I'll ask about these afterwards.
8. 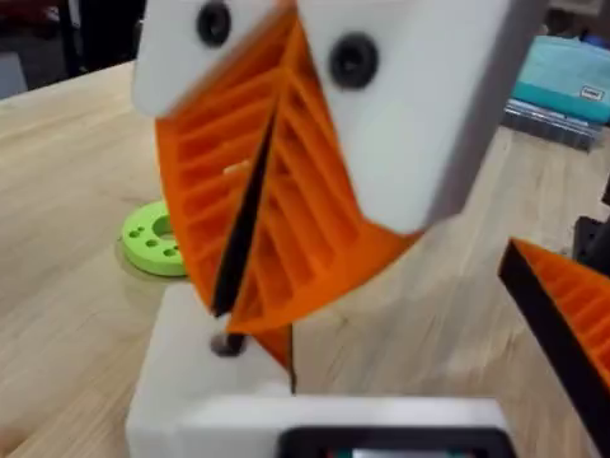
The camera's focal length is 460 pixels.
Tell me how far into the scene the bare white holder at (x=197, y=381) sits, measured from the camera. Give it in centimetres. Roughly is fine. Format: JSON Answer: {"result_cm": 11}
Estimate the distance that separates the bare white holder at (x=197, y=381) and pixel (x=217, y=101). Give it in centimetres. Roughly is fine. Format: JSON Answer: {"result_cm": 8}
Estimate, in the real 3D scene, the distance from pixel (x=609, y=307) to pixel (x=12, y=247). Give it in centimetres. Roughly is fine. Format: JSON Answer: {"result_cm": 42}
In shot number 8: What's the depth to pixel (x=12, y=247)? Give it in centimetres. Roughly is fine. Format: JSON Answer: {"result_cm": 38}
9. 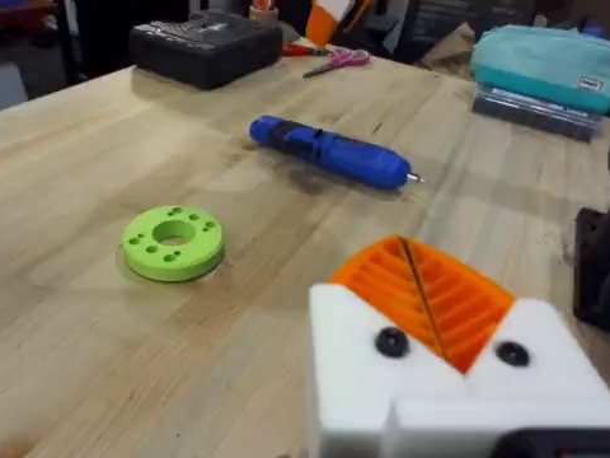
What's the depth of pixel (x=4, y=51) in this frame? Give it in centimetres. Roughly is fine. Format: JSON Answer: {"result_cm": 136}
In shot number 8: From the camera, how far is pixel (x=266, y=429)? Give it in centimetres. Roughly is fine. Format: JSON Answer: {"result_cm": 9}
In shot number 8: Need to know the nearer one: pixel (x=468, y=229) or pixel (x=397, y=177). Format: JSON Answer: {"result": "pixel (x=397, y=177)"}
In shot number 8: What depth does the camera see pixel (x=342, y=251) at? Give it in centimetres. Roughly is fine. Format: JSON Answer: {"result_cm": 11}
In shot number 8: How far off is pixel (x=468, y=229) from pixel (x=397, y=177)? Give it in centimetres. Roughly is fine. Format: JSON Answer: {"result_cm": 44}
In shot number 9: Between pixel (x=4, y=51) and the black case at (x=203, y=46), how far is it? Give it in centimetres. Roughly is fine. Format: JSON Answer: {"result_cm": 103}
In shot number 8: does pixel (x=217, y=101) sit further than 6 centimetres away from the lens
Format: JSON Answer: {"result": true}
